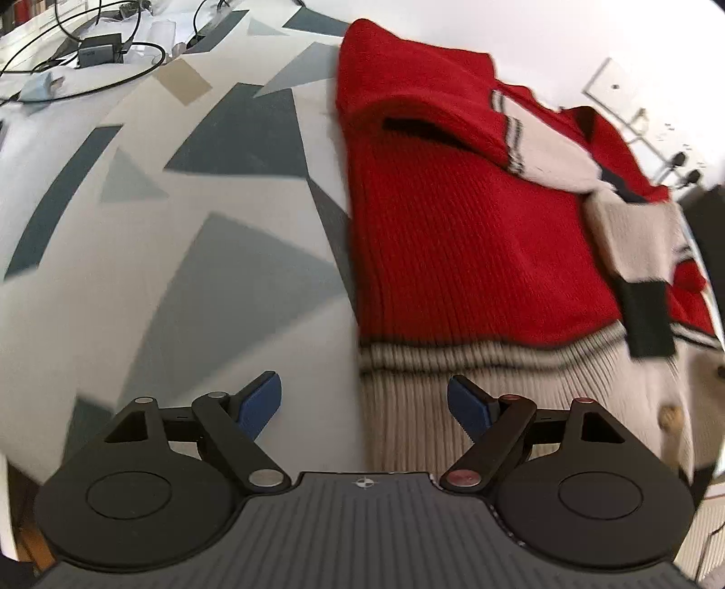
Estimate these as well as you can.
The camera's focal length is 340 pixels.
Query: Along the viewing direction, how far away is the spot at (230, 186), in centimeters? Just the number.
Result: 20.0
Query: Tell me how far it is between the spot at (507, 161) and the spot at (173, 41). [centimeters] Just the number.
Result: 41.1
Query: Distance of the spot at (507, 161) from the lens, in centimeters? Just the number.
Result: 23.8
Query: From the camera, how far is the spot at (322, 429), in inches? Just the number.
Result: 6.1
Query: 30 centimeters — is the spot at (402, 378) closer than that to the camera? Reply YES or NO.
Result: YES
